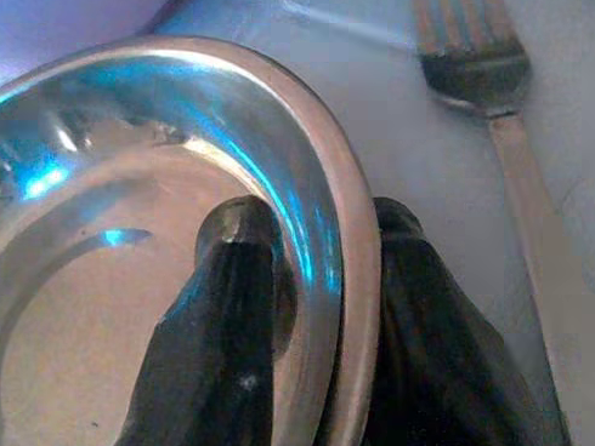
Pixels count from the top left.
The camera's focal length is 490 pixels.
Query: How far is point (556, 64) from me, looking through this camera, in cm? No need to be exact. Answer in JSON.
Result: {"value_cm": 11}
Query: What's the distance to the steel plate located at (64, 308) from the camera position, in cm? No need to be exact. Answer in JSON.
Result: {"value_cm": 14}
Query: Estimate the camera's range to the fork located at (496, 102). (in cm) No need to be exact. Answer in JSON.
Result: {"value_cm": 11}
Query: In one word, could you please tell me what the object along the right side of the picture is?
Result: Fork
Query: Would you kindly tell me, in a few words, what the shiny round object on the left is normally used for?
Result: Holding or serving food
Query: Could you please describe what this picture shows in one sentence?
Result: Two black gripper fingers are positioned on either side of the rim of a shiny round metal dish, with a metal fork lying on the pale surface to the right.
